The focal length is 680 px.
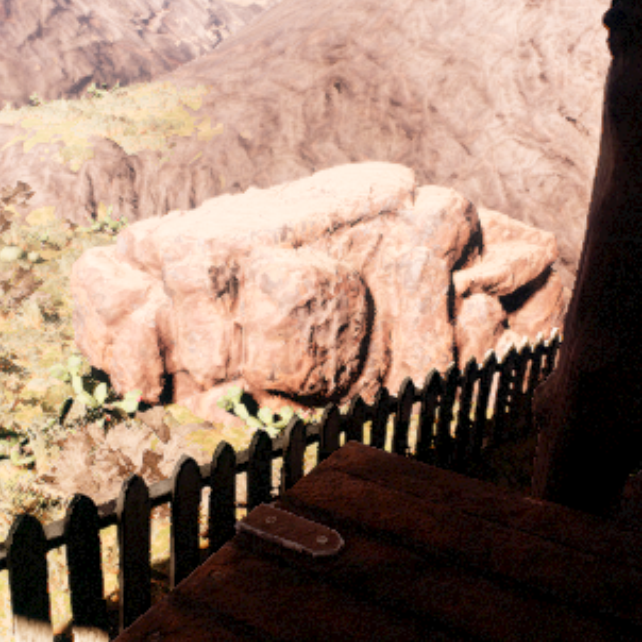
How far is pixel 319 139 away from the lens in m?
14.0

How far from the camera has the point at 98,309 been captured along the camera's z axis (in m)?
6.06

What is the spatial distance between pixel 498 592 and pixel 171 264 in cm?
511

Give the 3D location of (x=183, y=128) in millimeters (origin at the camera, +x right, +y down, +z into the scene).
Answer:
(-3016, -4215, 15216)

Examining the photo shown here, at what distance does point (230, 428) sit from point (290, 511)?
4409mm

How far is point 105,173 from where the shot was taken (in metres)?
13.6

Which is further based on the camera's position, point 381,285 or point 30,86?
point 30,86

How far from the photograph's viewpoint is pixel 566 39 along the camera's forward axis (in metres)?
13.5

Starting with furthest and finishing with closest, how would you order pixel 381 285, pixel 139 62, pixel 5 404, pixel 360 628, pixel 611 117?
pixel 139 62 > pixel 381 285 > pixel 5 404 > pixel 611 117 > pixel 360 628

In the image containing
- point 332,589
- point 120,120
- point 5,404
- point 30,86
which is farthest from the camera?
point 30,86

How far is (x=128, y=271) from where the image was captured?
20.9 ft

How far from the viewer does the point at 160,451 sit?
5.01 meters

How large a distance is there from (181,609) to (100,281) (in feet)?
17.5

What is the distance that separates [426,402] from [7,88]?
26655 mm

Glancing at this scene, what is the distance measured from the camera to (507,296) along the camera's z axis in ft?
23.3

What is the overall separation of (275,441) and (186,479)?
691 mm

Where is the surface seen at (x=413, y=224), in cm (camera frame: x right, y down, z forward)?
(90, -93, 662)

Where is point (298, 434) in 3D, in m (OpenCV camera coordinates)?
(-0.12, 0.65, 3.81)

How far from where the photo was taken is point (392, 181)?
6857 millimetres

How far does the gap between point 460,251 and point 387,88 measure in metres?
8.68

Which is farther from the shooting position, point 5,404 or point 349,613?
point 5,404

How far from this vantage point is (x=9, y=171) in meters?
13.9

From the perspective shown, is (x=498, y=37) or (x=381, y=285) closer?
(x=381, y=285)
